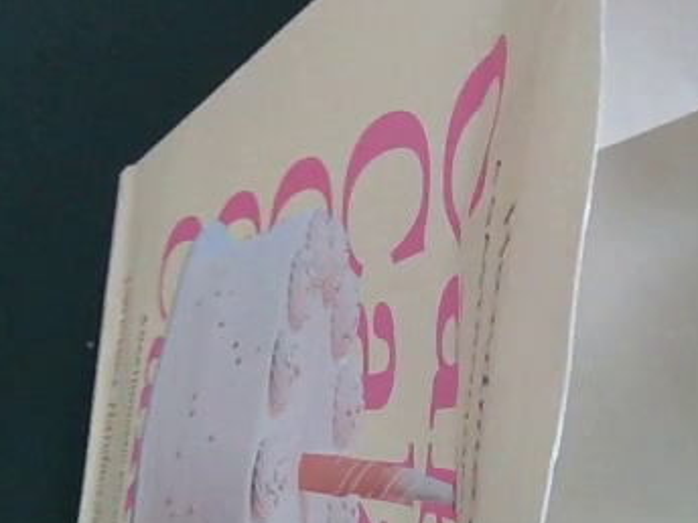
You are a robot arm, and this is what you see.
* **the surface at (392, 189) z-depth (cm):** 13.5
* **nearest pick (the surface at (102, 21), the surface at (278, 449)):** surface at (278, 449)
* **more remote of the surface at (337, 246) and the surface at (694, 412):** surface at (694, 412)
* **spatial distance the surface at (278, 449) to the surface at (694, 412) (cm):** 12.7
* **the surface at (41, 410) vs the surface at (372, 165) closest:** surface at (372, 165)
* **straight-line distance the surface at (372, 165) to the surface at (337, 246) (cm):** 1.7
